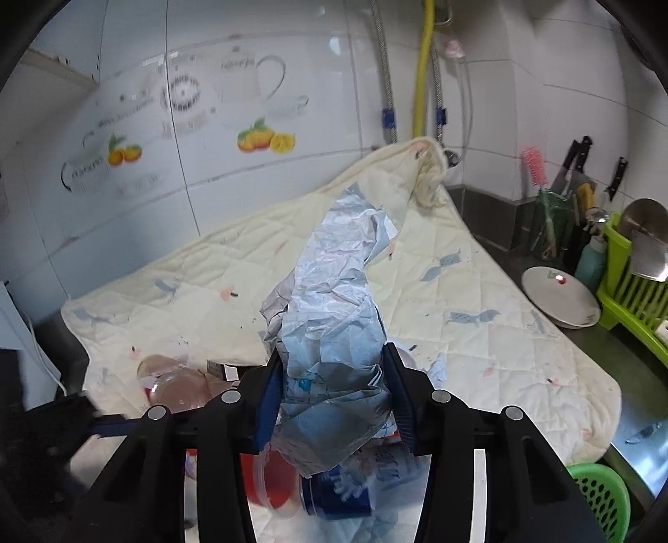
Question: Compute the norm of the vector from pixel <325, 333> to pixel <328, 313>. In millimeters, please. Digits only.
Answer: 8

Question: quick check: pixel <175, 145> or pixel <328, 313> closer to cam?
Answer: pixel <328, 313>

Question: How far from the camera would you say pixel <398, 324> is? In millimeters, please. Digits only.
Answer: 360

Question: Judging from the image, how far is pixel <283, 331> from pixel <175, 145>? In millimeters, please. Digits only.
Answer: 389

Question: What's the range from the camera to pixel <283, 331>? In millimeters, please. Digits only.
Answer: 99

Question: Under 50 millimetres from the camera, pixel <325, 333>?
Answer: No.

Question: How far is pixel <354, 156> from where the picture was taken? In millimeters, please. Digits only.
Answer: 451

Question: From the viewpoint of this shot, is pixel <441, 142> under 300 millimetres away?
Answer: No.

